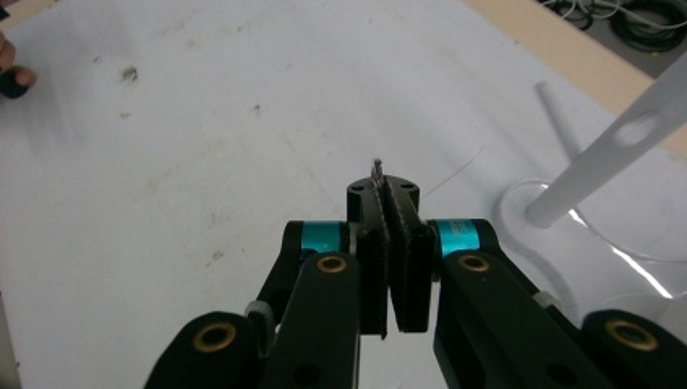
### In this photo, does pixel (x=219, y=81) lie less than 10 cm from the point the shot was taken from? (Y/N)
N

### Is pixel (x=229, y=284) or is pixel (x=451, y=52) the farther one from the camera? Tell me briefly.
I think pixel (x=451, y=52).

### How much distance separates the camera from pixel (x=106, y=205)? Tell me briefly.
Close to 30.8 cm.

### Measured from the camera, is pixel (x=460, y=119) farther than pixel (x=324, y=266)? (Y/N)
Y

### Depth estimate for pixel (x=250, y=200), please. Tell me briefly.
Somewhere near 29.6 cm.

### How far are pixel (x=229, y=284) and pixel (x=460, y=119) from each other? Tell me briefly.
I get 23.8 cm.

